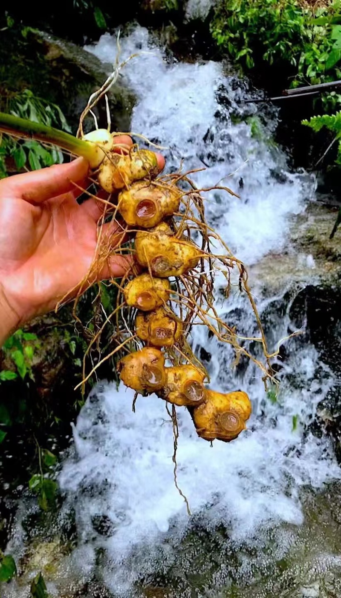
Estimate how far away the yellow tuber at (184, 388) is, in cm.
29.5
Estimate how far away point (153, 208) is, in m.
0.308
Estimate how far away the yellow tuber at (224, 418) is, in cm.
29.0
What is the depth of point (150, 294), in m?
0.305
